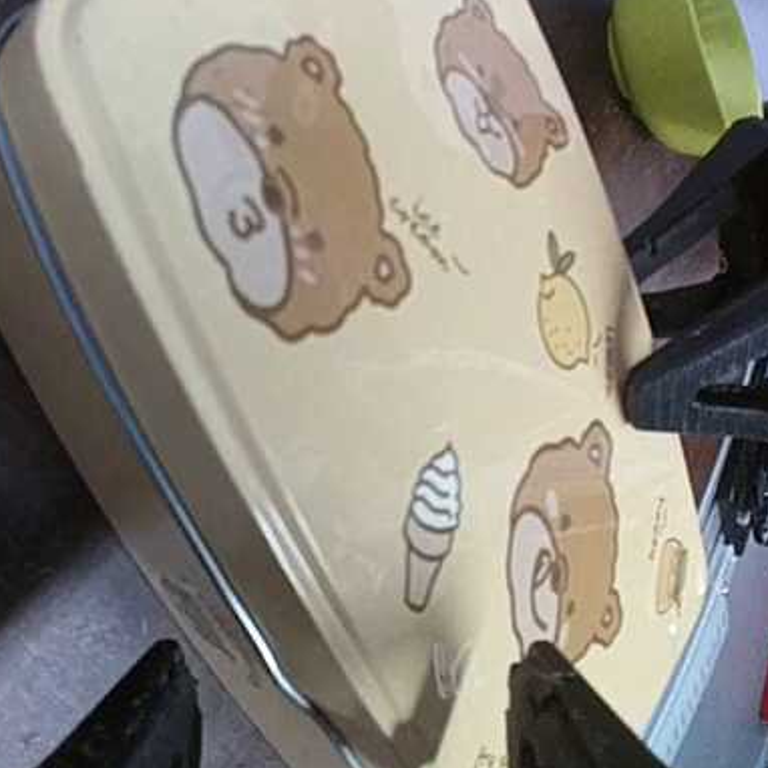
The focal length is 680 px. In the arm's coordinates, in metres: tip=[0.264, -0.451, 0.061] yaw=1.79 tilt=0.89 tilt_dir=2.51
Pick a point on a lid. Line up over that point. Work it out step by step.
Lid: at (326, 143)
Going straight down, the gripper lands at: (354, 676)
Error right in the image: about -0.011 m
Error up in the image: about 0.077 m
Image right, in the arm's axes = (cos(yaw), sin(yaw)) = (cos(1.79), sin(1.79)) = (-0.217, 0.976)
Image up, in the arm's axes = (-sin(yaw), cos(yaw)) = (-0.976, -0.217)
Move = error right * image right + error up * image up = -0.011 * (-0.217, 0.976) + 0.077 * (-0.976, -0.217) = (-0.073, -0.027) m
New position = tip + move = (0.264, -0.451) + (-0.073, -0.027) = (0.191, -0.478) m
Distance to move = sqrt((-0.073)^2 + (-0.027)^2) = 0.078 m
Lined up before the move (within 0.02 m)? 0.078 >= 0.02, so no
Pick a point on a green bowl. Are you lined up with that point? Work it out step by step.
Green bowl: at (684, 69)
Going straight down, the gripper lands at: (354, 676)
Error right in the image: about 0.186 m
Error up in the image: about 0.174 m
Image right, in the arm's axes = (cos(yaw), sin(yaw)) = (cos(1.79), sin(1.79)) = (-0.217, 0.976)
Image up, in the arm's axes = (-sin(yaw), cos(yaw)) = (-0.976, -0.217)
Move = error right * image right + error up * image up = 0.186 * (-0.217, 0.976) + 0.174 * (-0.976, -0.217) = (-0.210, 0.144) m
New position = tip + move = (0.264, -0.451) + (-0.210, 0.144) = (0.054, -0.307) m
Distance to move = sqrt((-0.210)^2 + 0.144^2) = 0.255 m
Lined up (within 0.02 m)? 0.255 >= 0.02, so no
